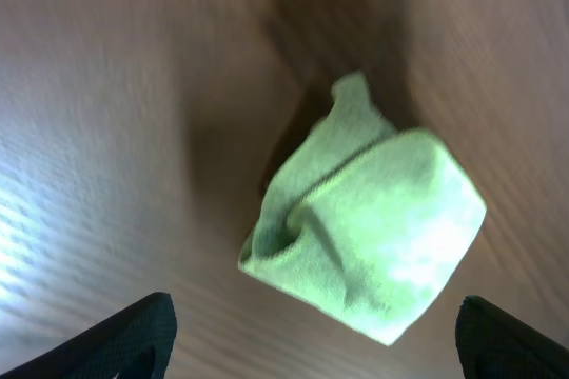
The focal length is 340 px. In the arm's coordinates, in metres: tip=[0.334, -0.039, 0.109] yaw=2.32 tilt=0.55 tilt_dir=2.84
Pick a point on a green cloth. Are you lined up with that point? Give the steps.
Green cloth: pixel (359, 240)
Where the gripper would land: (213, 212)
Gap right in the picture ≈ 0.082 m
Gap up in the picture ≈ -0.019 m
Picture right, in the arm's axes = (cos(yaw), sin(yaw)) = (cos(2.32), sin(2.32)) = (-0.681, 0.732)
Picture up, in the arm's axes = (-sin(yaw), cos(yaw)) = (-0.732, -0.681)
Move = gap right × picture right + gap up × picture up = 0.082 × (-0.681, 0.732) + (-0.019) × (-0.732, -0.681) = (-0.042, 0.073) m
Goal = tip + move = (0.334, -0.039) + (-0.042, 0.073) = (0.292, 0.034) m
Distance to move = √((-0.042)² + 0.073²) = 0.084 m
Lined up (within 0.02 m)? 0.084 ≥ 0.02, so no
